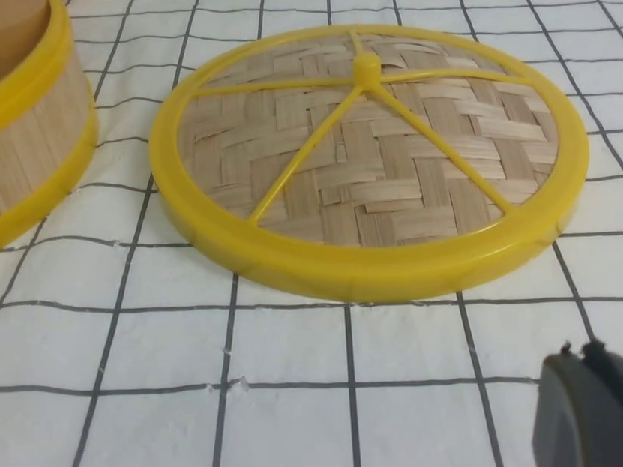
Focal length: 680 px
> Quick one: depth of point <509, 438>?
It's about 9.4 inches away.
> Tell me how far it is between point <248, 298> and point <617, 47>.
Close to 12.1 inches.
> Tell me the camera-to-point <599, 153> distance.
I'd estimate 14.1 inches.
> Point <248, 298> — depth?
Close to 11.4 inches.
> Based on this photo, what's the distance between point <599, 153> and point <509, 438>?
Approximately 7.2 inches.
